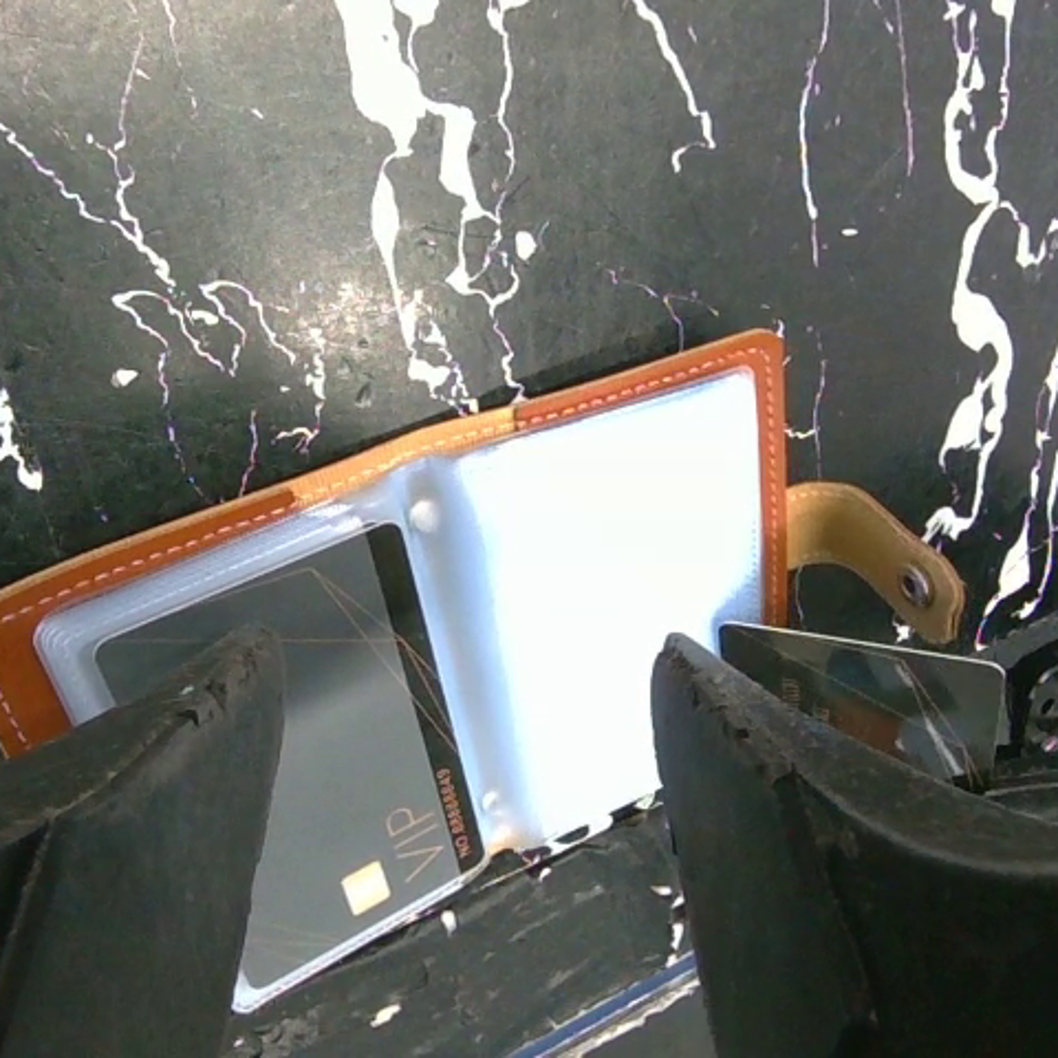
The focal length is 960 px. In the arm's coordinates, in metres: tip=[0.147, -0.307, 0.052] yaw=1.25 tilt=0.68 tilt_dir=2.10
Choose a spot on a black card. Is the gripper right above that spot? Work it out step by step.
Black card: at (369, 843)
Spot straight below the gripper: (398, 589)
Offset right in the picture: about -0.008 m
Offset up in the picture: about -0.053 m
Picture right, in the arm's axes = (cos(yaw), sin(yaw)) = (cos(1.25), sin(1.25)) = (0.315, 0.949)
Picture up, in the arm's axes = (-sin(yaw), cos(yaw)) = (-0.949, 0.315)
Move = offset right * picture right + offset up * picture up = -0.008 * (0.315, 0.949) + (-0.053) * (-0.949, 0.315) = (0.048, -0.024) m
New position = tip + move = (0.147, -0.307) + (0.048, -0.024) = (0.195, -0.331) m
Distance to move = sqrt(0.048^2 + (-0.024)^2) = 0.054 m
Lined up (within 0.02 m)? 0.054 >= 0.02, so no
